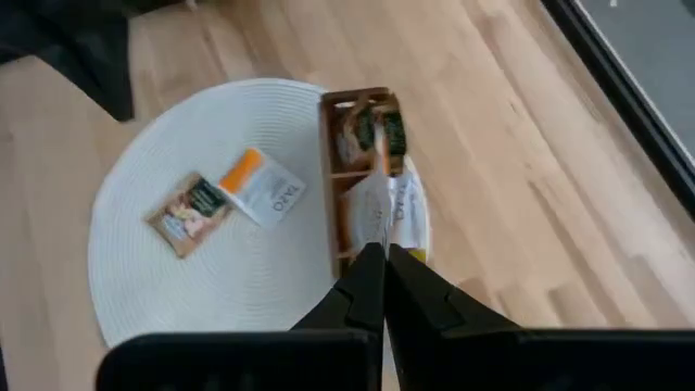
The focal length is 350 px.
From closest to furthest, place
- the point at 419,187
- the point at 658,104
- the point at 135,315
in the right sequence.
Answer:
the point at 419,187
the point at 135,315
the point at 658,104

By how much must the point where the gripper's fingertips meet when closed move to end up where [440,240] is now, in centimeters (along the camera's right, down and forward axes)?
(8.5, 2.8, 26.9)

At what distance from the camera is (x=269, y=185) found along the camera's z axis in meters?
0.39

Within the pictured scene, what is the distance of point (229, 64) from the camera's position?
1.419 ft

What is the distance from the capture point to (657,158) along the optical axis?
390 mm

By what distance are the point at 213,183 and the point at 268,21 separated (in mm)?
222

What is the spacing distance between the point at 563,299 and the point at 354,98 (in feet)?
0.98

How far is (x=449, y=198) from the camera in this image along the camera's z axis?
389mm

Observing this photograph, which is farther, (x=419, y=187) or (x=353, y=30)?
(x=353, y=30)

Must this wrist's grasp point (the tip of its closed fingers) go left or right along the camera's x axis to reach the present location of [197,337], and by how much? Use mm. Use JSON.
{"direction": "left", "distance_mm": 26}

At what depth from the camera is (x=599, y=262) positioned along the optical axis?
1.212 feet

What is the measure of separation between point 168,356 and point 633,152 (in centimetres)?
50.2

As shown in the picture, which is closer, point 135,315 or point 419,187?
point 419,187

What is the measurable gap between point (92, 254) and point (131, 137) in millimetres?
139

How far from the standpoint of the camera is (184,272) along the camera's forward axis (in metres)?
0.37

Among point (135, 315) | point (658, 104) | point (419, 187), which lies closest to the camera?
point (419, 187)

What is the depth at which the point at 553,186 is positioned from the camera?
39.0cm

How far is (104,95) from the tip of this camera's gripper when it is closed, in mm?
233

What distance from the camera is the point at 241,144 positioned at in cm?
40.6

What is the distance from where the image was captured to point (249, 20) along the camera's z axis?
448 millimetres

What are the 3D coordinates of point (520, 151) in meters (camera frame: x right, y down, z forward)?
(0.193, -0.053, 0.400)

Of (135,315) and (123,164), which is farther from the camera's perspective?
(123,164)

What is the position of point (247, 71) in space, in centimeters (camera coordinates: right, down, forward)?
(-12.9, -15.6, 43.0)

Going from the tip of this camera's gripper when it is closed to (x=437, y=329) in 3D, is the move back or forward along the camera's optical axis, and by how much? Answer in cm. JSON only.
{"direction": "back", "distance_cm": 5.1}

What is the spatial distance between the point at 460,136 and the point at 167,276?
0.36 m

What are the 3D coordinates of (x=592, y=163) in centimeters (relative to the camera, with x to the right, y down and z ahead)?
(27.3, -3.9, 39.5)

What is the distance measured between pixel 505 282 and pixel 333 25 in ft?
1.21
